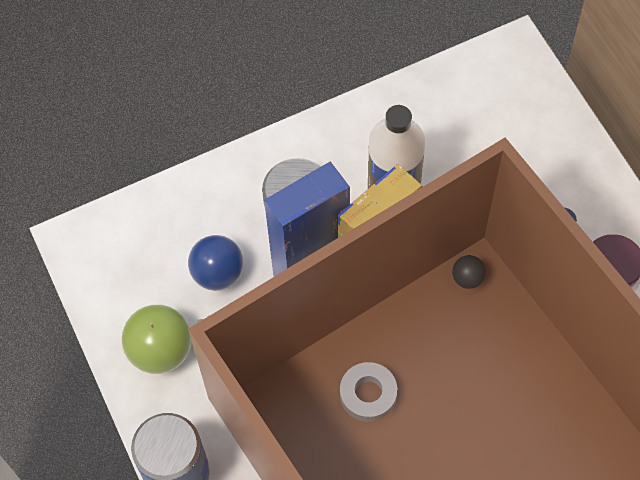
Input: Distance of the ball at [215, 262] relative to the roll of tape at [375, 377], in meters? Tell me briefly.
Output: It's about 0.23 meters.
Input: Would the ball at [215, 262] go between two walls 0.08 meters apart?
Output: yes
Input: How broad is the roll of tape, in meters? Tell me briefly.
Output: Looks like 0.06 meters.
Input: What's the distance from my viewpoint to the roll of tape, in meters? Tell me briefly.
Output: Around 1.53 meters.
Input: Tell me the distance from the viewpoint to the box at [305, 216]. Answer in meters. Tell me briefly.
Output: The depth is 1.43 meters.
